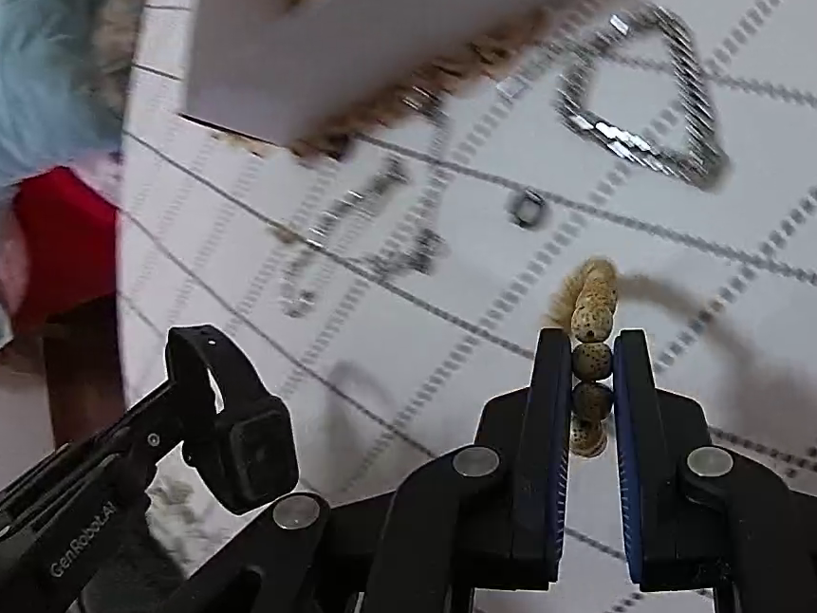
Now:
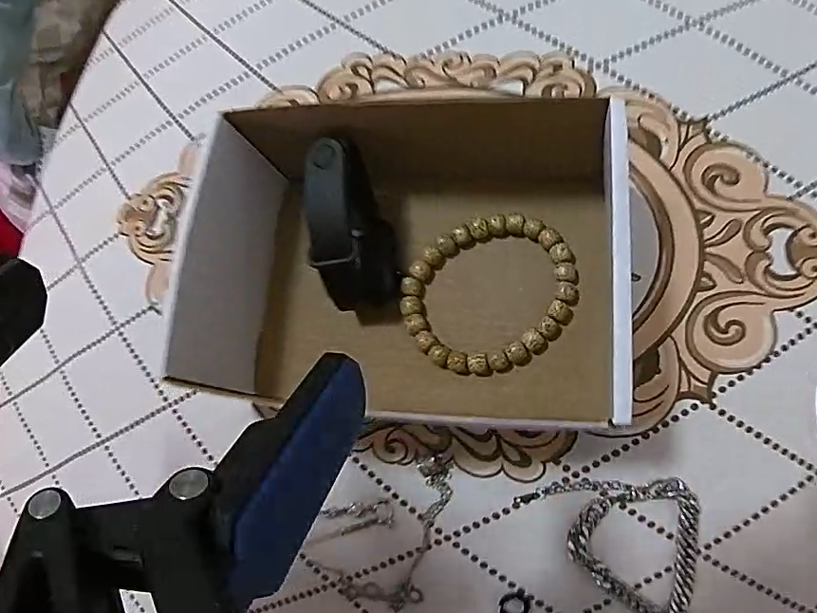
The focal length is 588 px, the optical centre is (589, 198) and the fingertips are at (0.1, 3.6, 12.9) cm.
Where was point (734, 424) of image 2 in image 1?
out of view
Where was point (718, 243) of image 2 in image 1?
out of view
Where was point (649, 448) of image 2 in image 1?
out of view
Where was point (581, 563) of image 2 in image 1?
[582, 132]
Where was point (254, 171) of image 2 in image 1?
out of view
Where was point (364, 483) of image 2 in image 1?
[374, 154]
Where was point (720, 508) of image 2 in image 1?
[709, 20]
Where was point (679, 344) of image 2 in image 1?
out of view
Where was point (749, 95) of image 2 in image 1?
out of view
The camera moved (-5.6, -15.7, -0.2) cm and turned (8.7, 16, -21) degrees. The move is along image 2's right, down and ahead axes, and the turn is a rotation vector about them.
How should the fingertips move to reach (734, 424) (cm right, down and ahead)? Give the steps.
Same point in image 1: out of view, so can't triangulate
Estimated depth ≈ 23.7 cm
Right of the camera ≈ 6.3 cm
Down from the camera ≈ 9.9 cm
Offset = (right, down, depth) - fingertips = (6.3, 9.9, 23.7) - (0.1, 3.6, 12.9) = (6.2, 6.3, 10.8) cm
Between the fingers? no
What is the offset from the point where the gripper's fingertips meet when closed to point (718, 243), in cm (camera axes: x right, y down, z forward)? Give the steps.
Same point in image 1: out of view, so can't triangulate
Estimated depth ≈ 27.1 cm
Right of the camera ≈ 6.1 cm
Down from the camera ≈ 2.1 cm
Offset = (right, down, depth) - fingertips = (6.1, 2.1, 27.1) - (0.1, 3.6, 12.9) = (6.0, -1.5, 14.2) cm
Between the fingers? no
